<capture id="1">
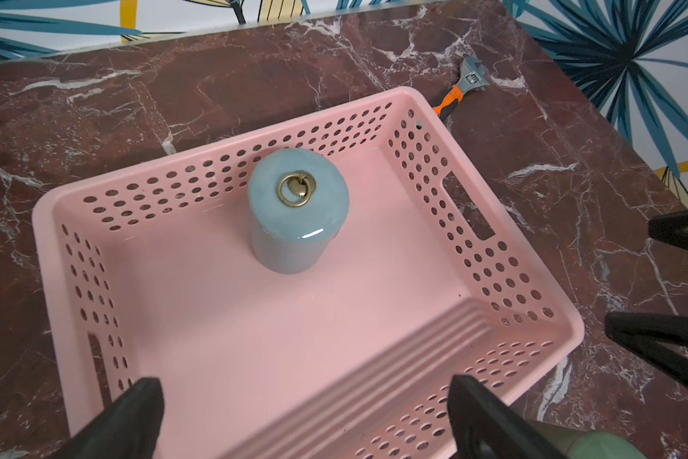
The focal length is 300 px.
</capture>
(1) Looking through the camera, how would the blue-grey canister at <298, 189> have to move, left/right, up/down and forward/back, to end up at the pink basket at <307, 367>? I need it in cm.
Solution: 0.7 right, 14.3 down and 4.3 forward
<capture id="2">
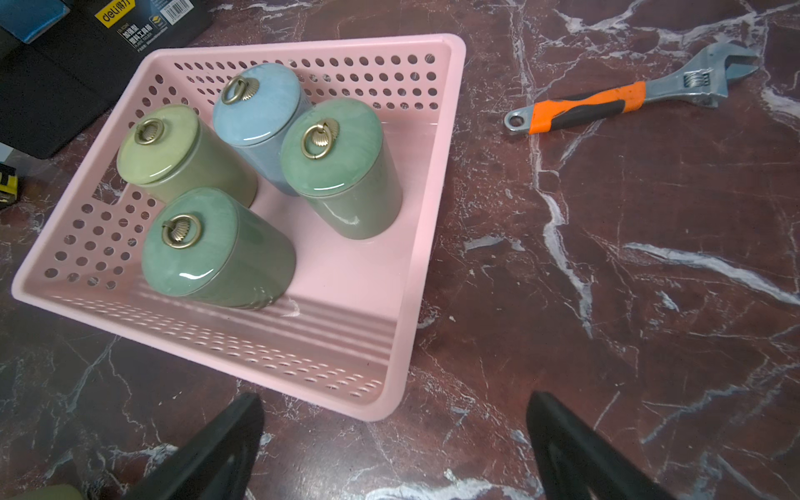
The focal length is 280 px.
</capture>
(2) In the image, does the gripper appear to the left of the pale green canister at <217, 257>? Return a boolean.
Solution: false
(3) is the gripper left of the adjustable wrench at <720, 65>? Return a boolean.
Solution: true
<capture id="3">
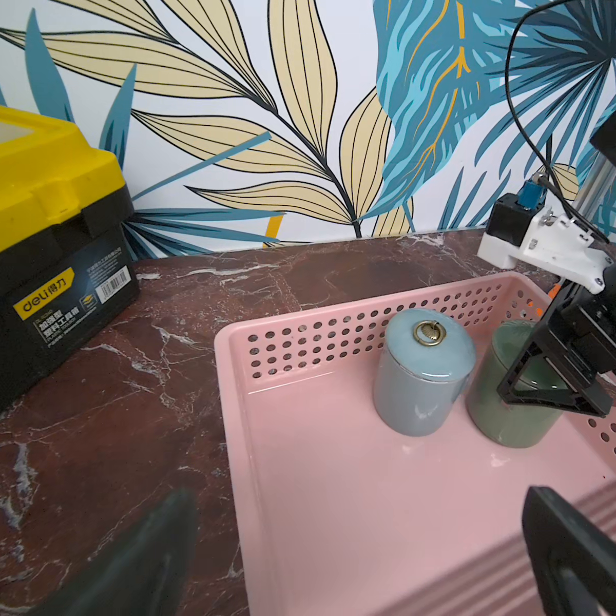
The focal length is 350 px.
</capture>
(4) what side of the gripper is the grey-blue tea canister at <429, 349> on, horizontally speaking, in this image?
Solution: right
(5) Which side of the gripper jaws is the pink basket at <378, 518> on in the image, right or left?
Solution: right
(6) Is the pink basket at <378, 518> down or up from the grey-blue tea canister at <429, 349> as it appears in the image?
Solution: down
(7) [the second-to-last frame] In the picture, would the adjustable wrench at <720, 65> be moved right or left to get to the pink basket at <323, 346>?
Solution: left
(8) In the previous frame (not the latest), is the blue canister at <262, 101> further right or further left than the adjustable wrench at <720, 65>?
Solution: left
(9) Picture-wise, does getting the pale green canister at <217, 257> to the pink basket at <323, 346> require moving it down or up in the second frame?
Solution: down
